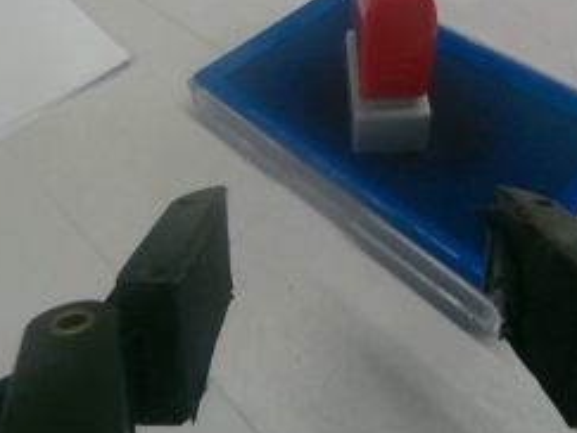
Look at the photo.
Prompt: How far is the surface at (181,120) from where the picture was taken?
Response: 20.2 centimetres

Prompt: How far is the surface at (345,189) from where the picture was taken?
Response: 15.8 centimetres

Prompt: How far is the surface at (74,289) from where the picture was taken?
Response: 16.4 centimetres

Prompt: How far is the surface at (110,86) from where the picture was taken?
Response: 21.6 centimetres

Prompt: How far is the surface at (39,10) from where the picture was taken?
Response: 25.1 centimetres

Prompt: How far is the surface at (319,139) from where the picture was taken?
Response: 16.9 centimetres

